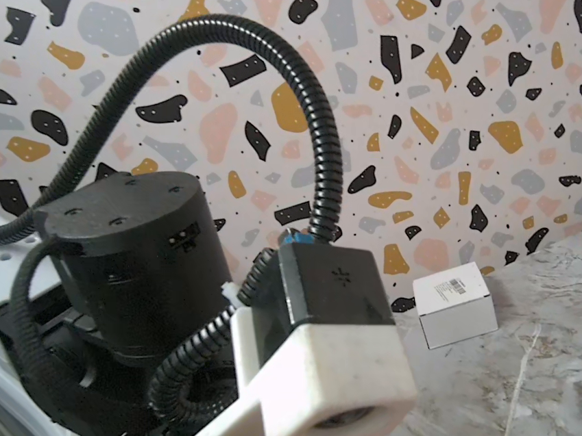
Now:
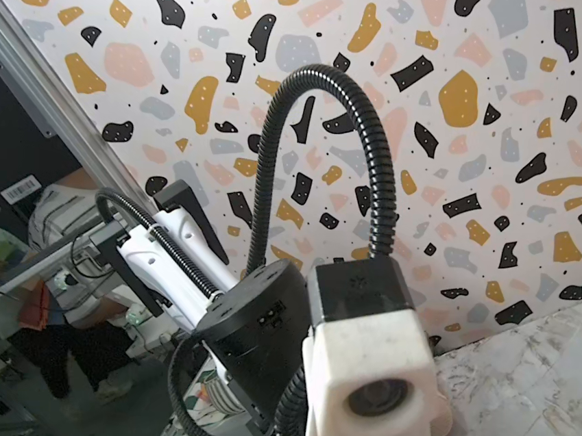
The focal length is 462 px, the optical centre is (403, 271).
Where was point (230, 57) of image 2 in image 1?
[14, 13]
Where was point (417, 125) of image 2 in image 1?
[248, 124]
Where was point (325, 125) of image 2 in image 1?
[139, 111]
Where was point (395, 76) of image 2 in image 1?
[224, 69]
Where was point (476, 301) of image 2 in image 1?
hidden
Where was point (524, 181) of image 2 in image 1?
[356, 192]
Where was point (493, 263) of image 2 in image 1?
hidden
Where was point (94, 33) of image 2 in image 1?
out of view
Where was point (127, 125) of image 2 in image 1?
out of view
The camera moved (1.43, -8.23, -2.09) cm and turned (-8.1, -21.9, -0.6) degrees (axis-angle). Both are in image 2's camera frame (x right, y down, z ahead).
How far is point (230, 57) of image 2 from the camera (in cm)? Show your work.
Match in image 1: (14, 13)
Lens distortion: small, but non-square pixels can throw off triangulation
Depth by eye ≈ 60.2 cm
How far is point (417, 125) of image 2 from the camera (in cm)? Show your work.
Match in image 1: (248, 124)
Lens distortion: small, but non-square pixels can throw off triangulation
Depth by eye ≈ 62.7 cm
